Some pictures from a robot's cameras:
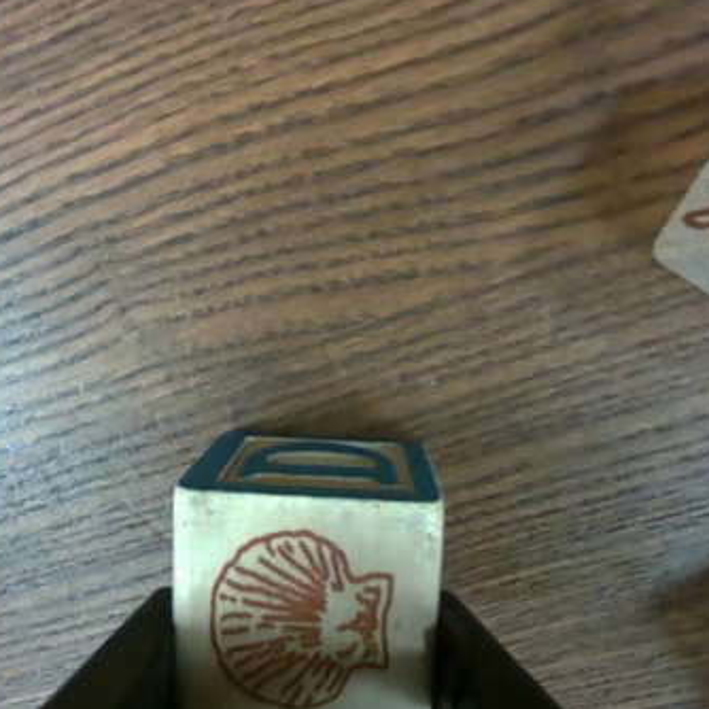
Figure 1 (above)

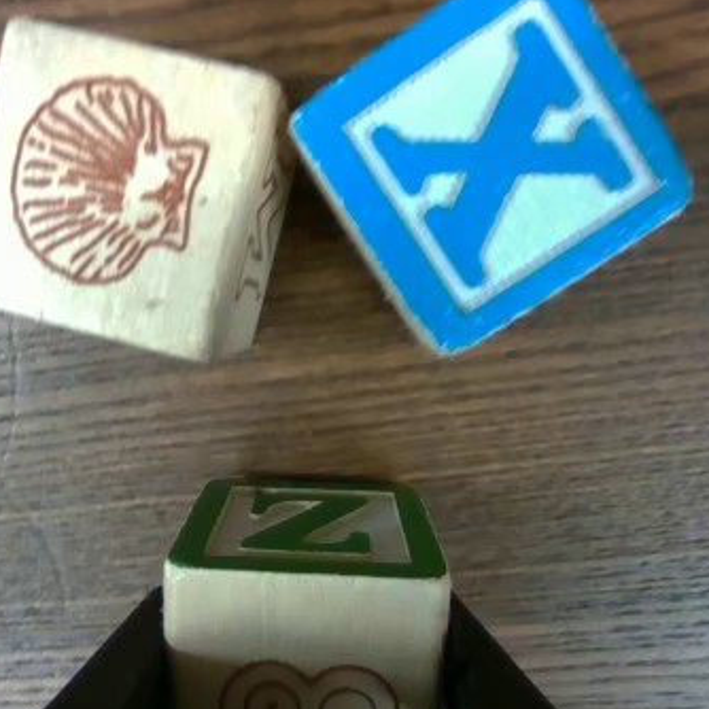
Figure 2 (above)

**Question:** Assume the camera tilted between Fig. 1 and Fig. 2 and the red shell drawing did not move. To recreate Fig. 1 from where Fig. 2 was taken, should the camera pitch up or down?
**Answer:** up

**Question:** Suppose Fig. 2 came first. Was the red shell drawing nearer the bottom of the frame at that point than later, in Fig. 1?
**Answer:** no

